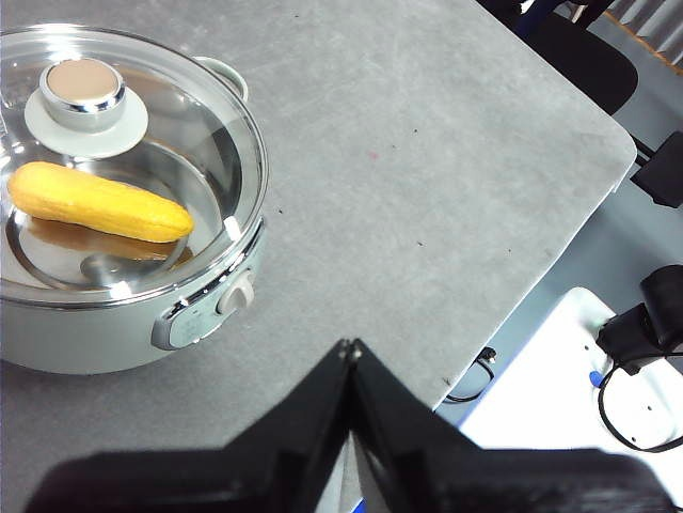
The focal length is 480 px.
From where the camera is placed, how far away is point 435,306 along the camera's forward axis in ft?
1.715

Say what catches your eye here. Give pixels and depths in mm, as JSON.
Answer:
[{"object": "corn", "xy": [99, 202], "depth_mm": 368}]

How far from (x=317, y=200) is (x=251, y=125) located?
6.28 inches

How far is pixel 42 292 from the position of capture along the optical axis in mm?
278

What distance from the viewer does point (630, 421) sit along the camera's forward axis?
528 millimetres

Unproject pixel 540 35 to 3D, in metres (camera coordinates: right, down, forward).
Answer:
(0.617, -0.715, 1.574)

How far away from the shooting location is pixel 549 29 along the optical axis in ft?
5.282

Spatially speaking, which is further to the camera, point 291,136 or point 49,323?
point 291,136

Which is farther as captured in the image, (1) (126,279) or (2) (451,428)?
(1) (126,279)

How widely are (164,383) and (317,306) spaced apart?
0.505 ft

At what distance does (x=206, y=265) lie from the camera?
1.057 ft

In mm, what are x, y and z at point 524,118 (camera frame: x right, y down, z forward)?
(271, -215, 753)

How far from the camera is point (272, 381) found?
429mm

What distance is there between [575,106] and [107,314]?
79.5 centimetres

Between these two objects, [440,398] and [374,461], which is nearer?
[374,461]

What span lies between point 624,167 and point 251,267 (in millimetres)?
662

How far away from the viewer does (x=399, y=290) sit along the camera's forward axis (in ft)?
1.704

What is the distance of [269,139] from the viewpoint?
56.8cm
